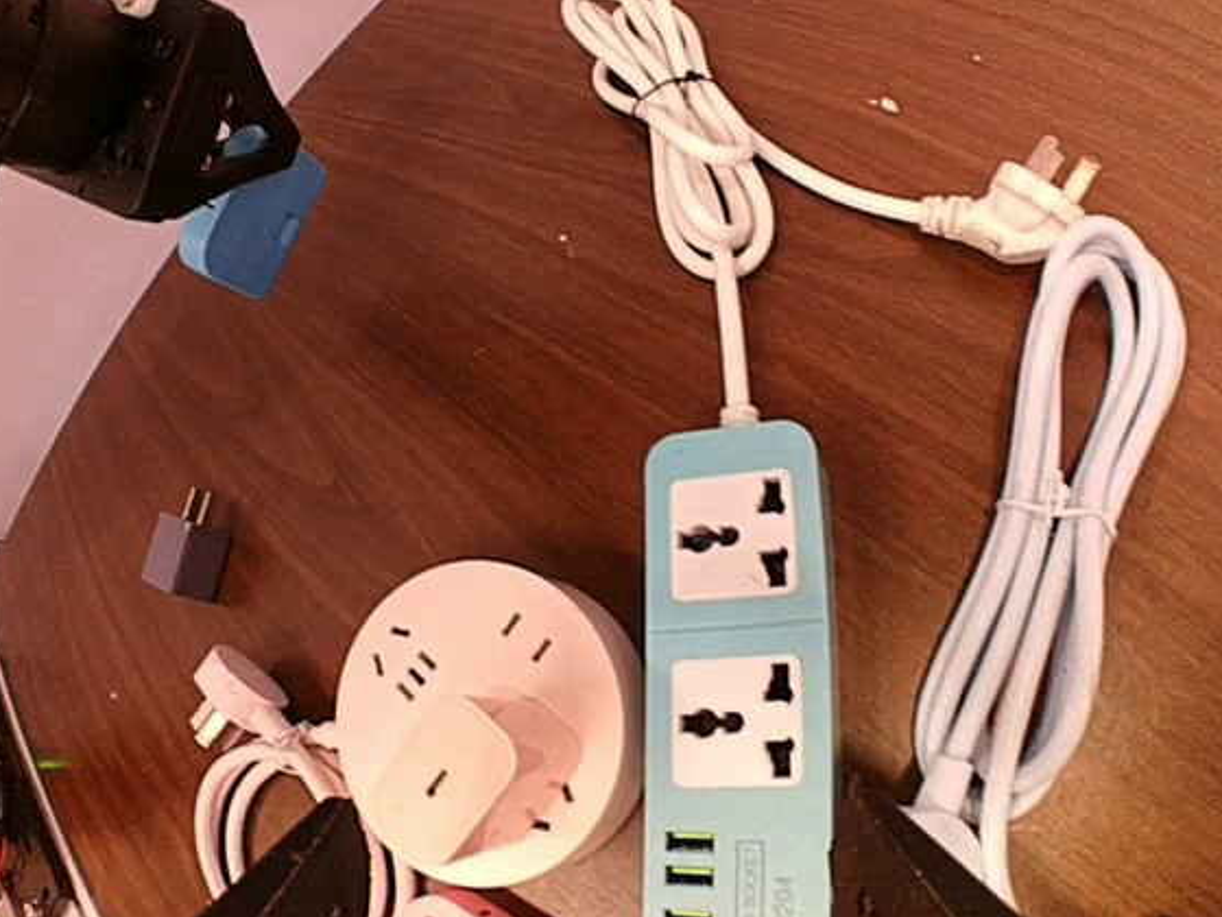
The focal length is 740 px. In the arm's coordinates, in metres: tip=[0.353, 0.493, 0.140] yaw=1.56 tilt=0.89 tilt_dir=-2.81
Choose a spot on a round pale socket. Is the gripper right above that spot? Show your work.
Round pale socket: pixel (494, 723)
Going straight down, the gripper lands at: (740, 796)
Error right in the image ≈ -0.046 m
Error up in the image ≈ 0.020 m
Image right, in the arm's axes = (cos(yaw), sin(yaw)) = (cos(1.56), sin(1.56)) = (0.011, 1.000)
Image up, in the arm's axes = (-sin(yaw), cos(yaw)) = (-1.000, 0.011)
Move = error right * image right + error up * image up = -0.046 * (0.011, 1.000) + 0.020 * (-1.000, 0.011) = (-0.021, -0.046) m
New position = tip + move = (0.353, 0.493) + (-0.021, -0.046) = (0.332, 0.447) m
Length of the move = sqrt((-0.021)^2 + (-0.046)^2) = 0.051 m
Lined up (within 0.02 m)? 0.051 >= 0.02, so no
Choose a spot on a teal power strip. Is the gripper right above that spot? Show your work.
Teal power strip: pixel (743, 649)
Going straight down, the gripper lands at: (740, 796)
Error right in the image ≈ 0.004 m
Error up in the image ≈ 0.038 m
Image right, in the arm's axes = (cos(yaw), sin(yaw)) = (cos(1.56), sin(1.56)) = (0.011, 1.000)
Image up, in the arm's axes = (-sin(yaw), cos(yaw)) = (-1.000, 0.011)
Move = error right * image right + error up * image up = 0.004 * (0.011, 1.000) + 0.038 * (-1.000, 0.011) = (-0.038, 0.004) m
New position = tip + move = (0.353, 0.493) + (-0.038, 0.004) = (0.315, 0.497) m
Length of the move = sqrt((-0.038)^2 + 0.004^2) = 0.038 m
Lined up (within 0.02 m)? 0.038 >= 0.02, so no
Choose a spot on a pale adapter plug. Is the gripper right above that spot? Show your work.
Pale adapter plug: pixel (459, 765)
Going straight down, the gripper lands at: (740, 796)
Error right in the image ≈ -0.056 m
Error up in the image ≈ 0.009 m
Image right, in the arm's axes = (cos(yaw), sin(yaw)) = (cos(1.56), sin(1.56)) = (0.011, 1.000)
Image up, in the arm's axes = (-sin(yaw), cos(yaw)) = (-1.000, 0.011)
Move = error right * image right + error up * image up = -0.056 * (0.011, 1.000) + 0.009 * (-1.000, 0.011) = (-0.010, -0.056) m
New position = tip + move = (0.353, 0.493) + (-0.010, -0.056) = (0.343, 0.437) m
Length of the move = sqrt((-0.010)^2 + (-0.056)^2) = 0.057 m
Lined up (within 0.02 m)? 0.057 >= 0.02, so no
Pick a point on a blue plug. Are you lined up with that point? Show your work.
Blue plug: pixel (254, 221)
Going straight down, the gripper lands at: (740, 796)
Error right in the image ≈ -0.166 m
Error up in the image ≈ 0.207 m
Image right, in the arm's axes = (cos(yaw), sin(yaw)) = (cos(1.56), sin(1.56)) = (0.011, 1.000)
Image up, in the arm's axes = (-sin(yaw), cos(yaw)) = (-1.000, 0.011)
Move = error right * image right + error up * image up = -0.166 * (0.011, 1.000) + 0.207 * (-1.000, 0.011) = (-0.209, -0.164) m
New position = tip + move = (0.353, 0.493) + (-0.209, -0.164) = (0.144, 0.329) m
Length of the move = sqrt((-0.209)^2 + (-0.164)^2) = 0.266 m
Lined up (within 0.02 m)? 0.266 >= 0.02, so no
